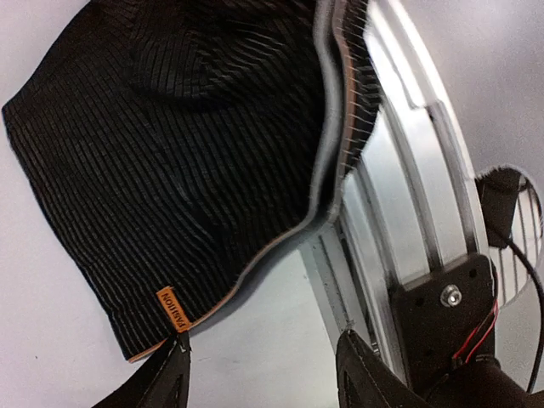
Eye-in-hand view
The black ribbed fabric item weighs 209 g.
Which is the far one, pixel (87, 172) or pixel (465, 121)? pixel (87, 172)
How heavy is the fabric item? The fabric item weighs 209 g.
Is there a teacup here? No, there is no teacup in view.
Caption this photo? A black ribbed fabric item with an orange tag lies on a pale surface near a robot's gripper.
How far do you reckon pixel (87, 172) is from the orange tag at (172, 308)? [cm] 10
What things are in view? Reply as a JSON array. ["black ribbed fabric item", "orange tag", "white surface", "gripper fingers", "silver ridged metal part", "black bracket with a screw", "red wires", "black cable"]
